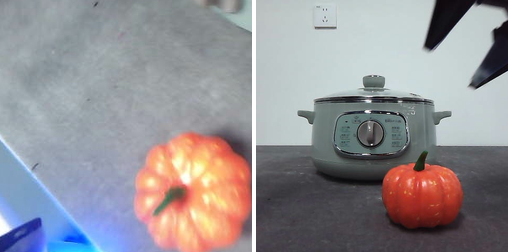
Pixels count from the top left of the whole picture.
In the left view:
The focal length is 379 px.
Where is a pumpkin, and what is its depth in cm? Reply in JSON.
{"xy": [193, 193], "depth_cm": 25.1}
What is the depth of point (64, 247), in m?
0.32
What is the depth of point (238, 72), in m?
0.30
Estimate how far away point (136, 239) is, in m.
0.30
